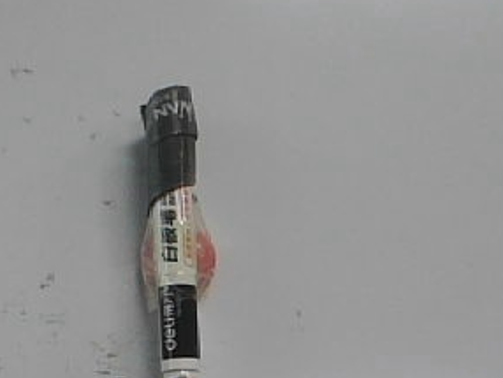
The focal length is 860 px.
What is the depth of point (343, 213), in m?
0.351
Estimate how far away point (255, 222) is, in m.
0.351
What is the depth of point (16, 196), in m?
0.356
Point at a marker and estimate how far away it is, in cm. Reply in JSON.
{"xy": [178, 257], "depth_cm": 32.2}
